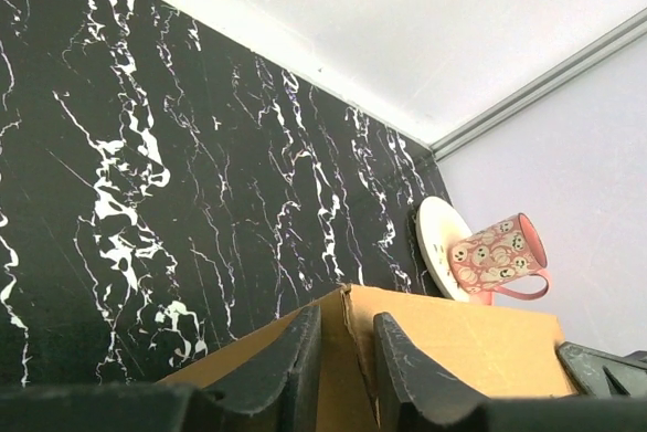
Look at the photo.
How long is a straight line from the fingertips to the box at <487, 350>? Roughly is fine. Around 0.10 m.
